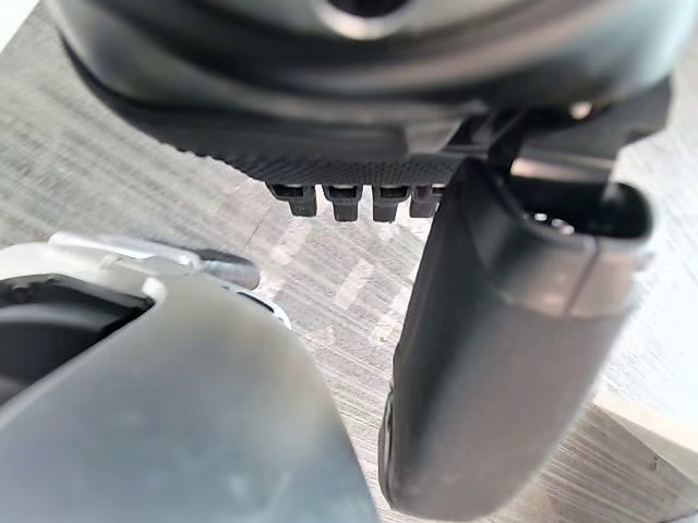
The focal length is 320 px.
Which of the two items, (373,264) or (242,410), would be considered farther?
(373,264)

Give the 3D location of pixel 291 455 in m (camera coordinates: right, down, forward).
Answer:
(-0.028, 0.070, 0.128)

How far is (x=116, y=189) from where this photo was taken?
0.52m

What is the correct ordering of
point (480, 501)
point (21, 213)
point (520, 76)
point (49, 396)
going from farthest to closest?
point (21, 213), point (49, 396), point (480, 501), point (520, 76)

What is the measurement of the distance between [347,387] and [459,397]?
2.150 feet

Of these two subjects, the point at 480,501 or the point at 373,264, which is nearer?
the point at 480,501

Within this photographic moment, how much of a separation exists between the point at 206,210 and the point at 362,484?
1.785 feet

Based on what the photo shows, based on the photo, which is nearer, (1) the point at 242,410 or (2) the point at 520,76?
(2) the point at 520,76

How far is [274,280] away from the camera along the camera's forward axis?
1.934ft

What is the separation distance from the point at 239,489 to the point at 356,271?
0.55 metres

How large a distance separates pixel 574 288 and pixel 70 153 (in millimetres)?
677

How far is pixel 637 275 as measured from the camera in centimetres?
4.6

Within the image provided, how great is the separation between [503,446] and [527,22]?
0.07 metres

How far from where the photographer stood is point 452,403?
0.06 meters

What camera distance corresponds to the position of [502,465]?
69 mm

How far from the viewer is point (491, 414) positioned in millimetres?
62

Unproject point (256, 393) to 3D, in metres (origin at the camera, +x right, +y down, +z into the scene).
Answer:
(-0.048, 0.052, 0.146)

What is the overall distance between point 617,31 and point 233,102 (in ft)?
0.17

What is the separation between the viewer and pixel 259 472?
11.3cm

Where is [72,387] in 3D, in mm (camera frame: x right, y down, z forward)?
(-96, 36, 106)

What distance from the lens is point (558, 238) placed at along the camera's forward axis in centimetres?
4.5

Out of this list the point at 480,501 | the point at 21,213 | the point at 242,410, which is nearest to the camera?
the point at 480,501

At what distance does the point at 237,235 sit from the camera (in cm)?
58.6
